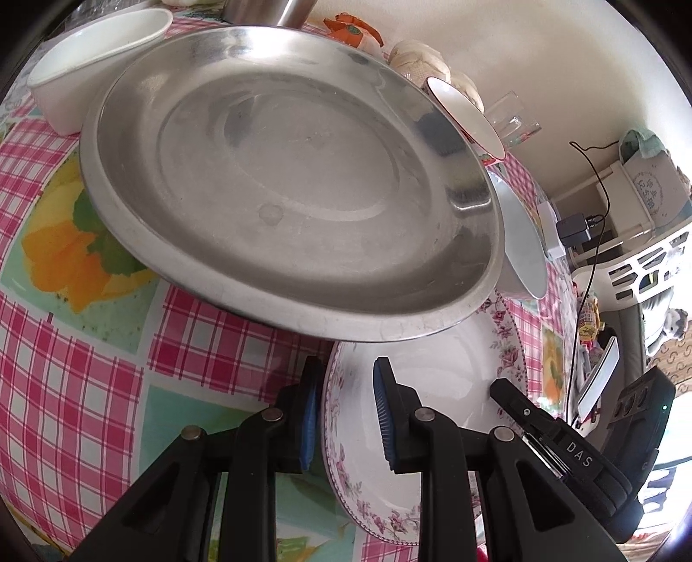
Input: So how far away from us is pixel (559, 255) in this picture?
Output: 38.6 centimetres or so.
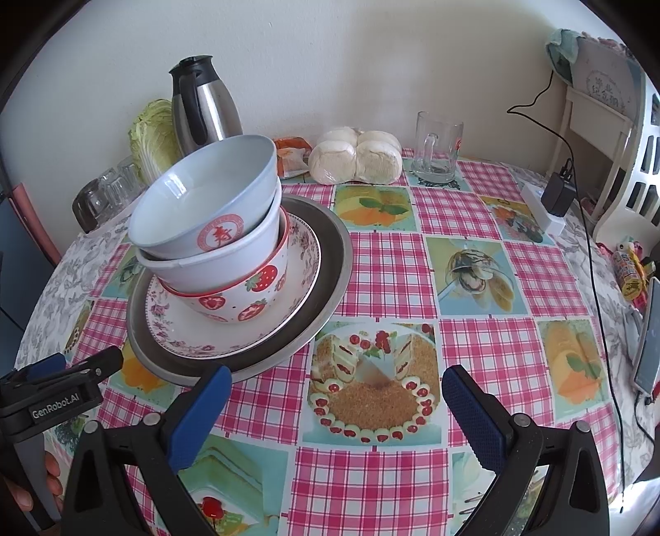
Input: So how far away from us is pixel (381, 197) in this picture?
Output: 35.6 centimetres or so.
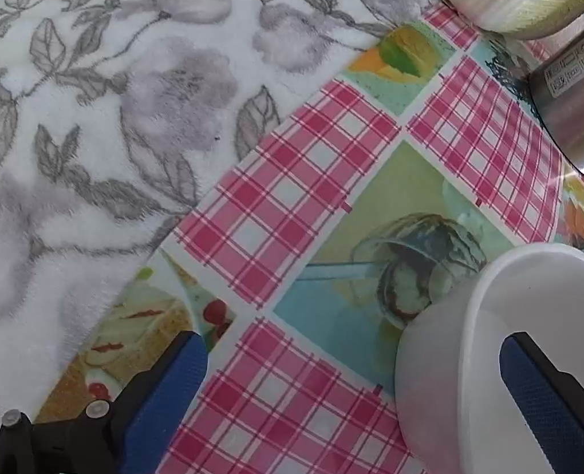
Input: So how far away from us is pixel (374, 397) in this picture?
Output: 13.7 centimetres or so.
